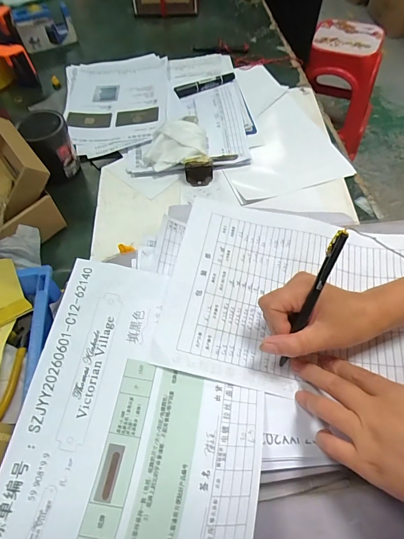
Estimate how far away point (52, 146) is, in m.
0.547
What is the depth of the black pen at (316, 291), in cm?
29.9
